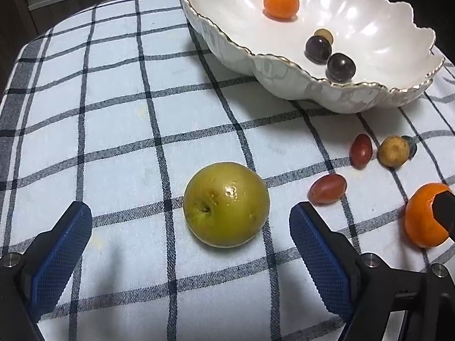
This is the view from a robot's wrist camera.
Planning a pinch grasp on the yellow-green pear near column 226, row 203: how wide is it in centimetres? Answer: 4.7 cm.
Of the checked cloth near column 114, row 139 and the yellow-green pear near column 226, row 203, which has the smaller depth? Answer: The yellow-green pear.
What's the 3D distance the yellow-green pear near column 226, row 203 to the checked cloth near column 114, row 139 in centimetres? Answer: 11.3 cm.
